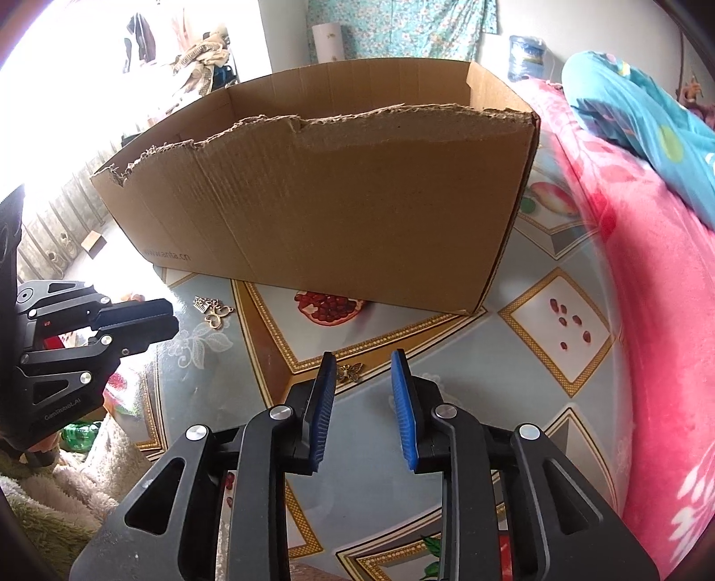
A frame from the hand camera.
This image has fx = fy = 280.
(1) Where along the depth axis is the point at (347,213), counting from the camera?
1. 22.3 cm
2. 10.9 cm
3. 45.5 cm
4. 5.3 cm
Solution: 2
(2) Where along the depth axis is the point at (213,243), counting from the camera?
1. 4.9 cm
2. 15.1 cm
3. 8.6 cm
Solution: 2
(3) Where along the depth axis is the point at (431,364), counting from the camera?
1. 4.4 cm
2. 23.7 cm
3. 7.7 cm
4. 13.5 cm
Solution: 4
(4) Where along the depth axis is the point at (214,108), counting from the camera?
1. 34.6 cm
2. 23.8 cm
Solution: 2
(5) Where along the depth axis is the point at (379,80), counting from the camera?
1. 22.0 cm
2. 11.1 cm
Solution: 1
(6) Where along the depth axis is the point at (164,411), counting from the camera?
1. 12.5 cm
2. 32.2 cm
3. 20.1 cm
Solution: 1
